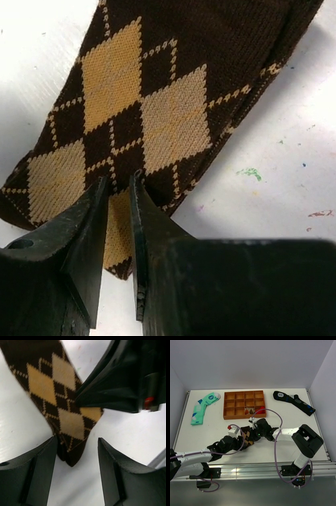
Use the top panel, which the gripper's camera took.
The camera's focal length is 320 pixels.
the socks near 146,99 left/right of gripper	Right.
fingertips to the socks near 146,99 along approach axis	2.3 cm.
